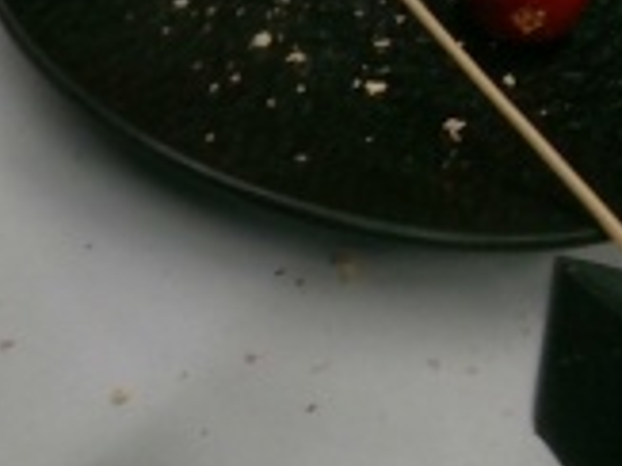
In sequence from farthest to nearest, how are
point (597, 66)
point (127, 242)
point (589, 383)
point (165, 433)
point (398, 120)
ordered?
point (597, 66) → point (398, 120) → point (127, 242) → point (165, 433) → point (589, 383)

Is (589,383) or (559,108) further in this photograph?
(559,108)

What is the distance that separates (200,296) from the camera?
0.549 feet

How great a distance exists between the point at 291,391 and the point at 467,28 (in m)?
0.117

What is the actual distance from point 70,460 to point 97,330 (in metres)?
0.027

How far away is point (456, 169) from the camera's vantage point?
18.6 cm

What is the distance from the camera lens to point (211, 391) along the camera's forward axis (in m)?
0.155

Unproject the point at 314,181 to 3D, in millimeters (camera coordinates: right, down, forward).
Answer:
(0, -10, 167)

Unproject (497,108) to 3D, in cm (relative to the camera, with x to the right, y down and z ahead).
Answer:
(4.3, -2.9, 20.7)

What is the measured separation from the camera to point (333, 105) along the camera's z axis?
7.69 inches

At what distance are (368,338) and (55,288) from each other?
64 millimetres

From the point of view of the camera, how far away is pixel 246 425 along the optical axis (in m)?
0.152

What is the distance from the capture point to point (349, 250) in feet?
0.602

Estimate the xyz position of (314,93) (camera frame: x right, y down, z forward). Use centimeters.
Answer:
(0.0, -3.2, 19.7)

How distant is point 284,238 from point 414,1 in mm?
83

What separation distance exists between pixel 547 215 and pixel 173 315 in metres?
0.076

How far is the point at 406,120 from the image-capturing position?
0.647ft

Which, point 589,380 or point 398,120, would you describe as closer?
point 589,380

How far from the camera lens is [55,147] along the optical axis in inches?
7.20

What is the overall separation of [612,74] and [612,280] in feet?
0.463

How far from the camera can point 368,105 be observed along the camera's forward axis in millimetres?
198

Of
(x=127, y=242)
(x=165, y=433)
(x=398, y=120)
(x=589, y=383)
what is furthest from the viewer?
(x=398, y=120)
